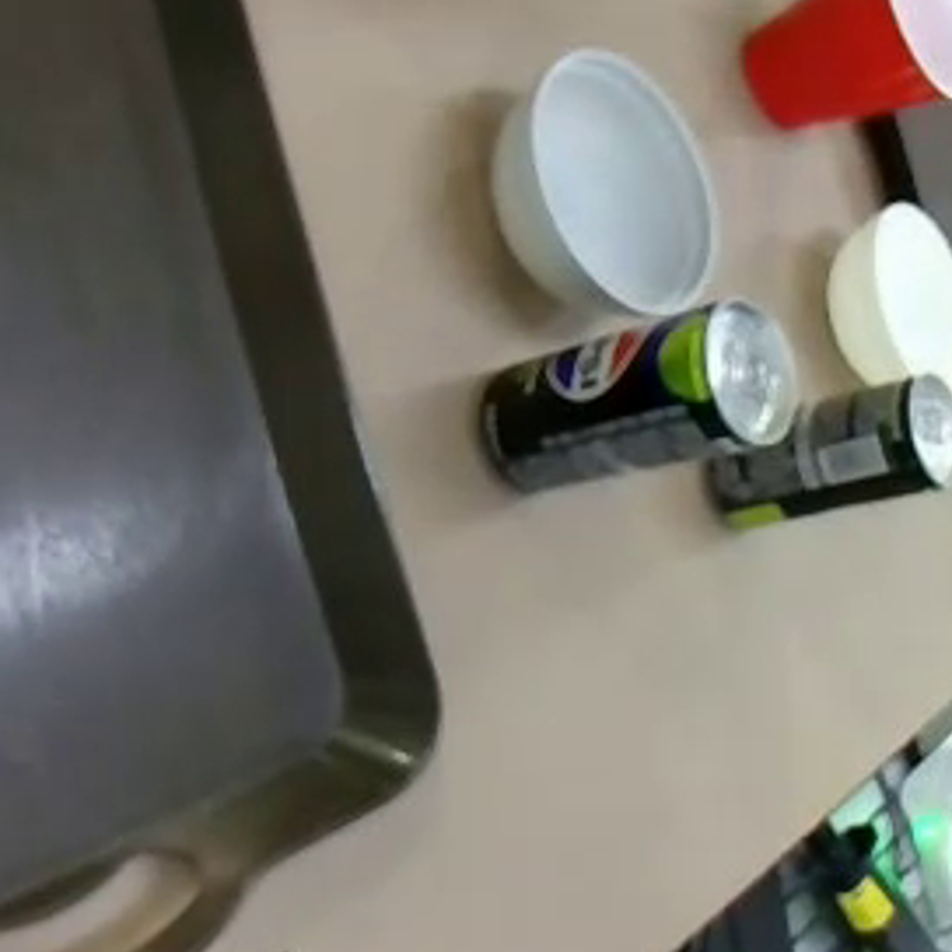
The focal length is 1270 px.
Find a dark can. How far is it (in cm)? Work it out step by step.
Pixel: (701, 383)
Opposite edges: (624, 330), (652, 464)
Span in the image = sqrt((652 - 624)**2 + (464 - 330)**2) = 137 px
True span ~ 5.1 cm
Depth = focal length * true span / span in the image = 1270 * 5.1 / 137 = 47.3 cm
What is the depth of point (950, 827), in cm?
103.7
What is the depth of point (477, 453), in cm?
52.8
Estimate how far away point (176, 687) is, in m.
0.391
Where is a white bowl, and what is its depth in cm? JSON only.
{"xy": [607, 215], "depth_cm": 57.0}
